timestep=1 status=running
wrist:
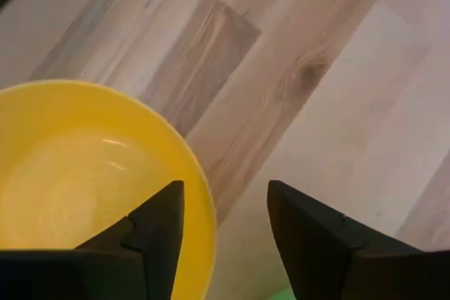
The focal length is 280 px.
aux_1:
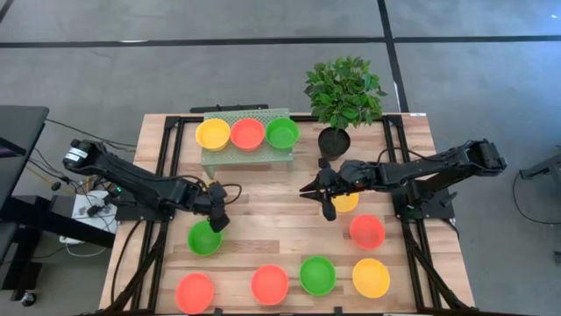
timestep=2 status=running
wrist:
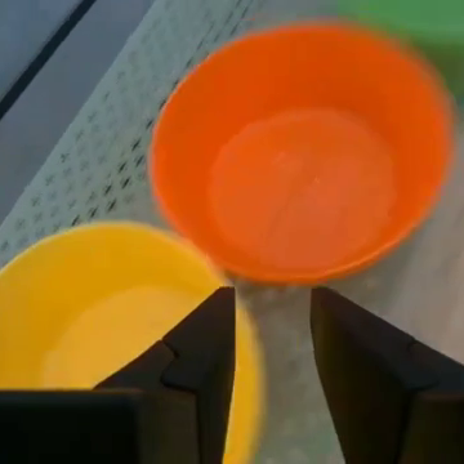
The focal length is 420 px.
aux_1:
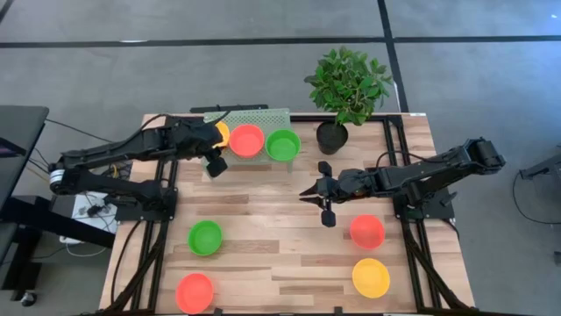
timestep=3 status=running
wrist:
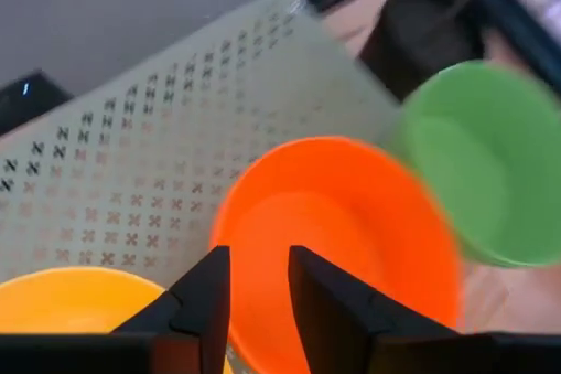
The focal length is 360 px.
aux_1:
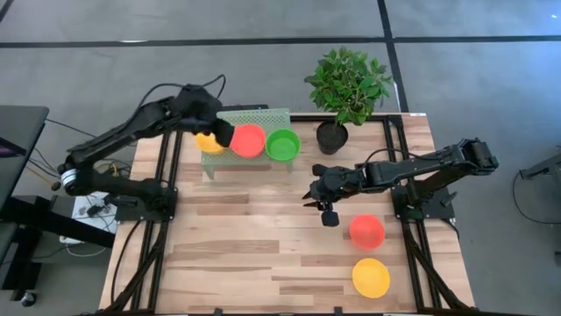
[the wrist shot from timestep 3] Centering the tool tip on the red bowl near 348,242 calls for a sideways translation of 5.5 cm right.
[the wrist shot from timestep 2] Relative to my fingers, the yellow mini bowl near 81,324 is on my left.
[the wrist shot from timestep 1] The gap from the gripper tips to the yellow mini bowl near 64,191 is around 8.8 cm.
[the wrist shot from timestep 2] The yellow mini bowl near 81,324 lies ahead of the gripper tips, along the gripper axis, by 6.9 cm.
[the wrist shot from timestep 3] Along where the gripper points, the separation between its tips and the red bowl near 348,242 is 7.9 cm.
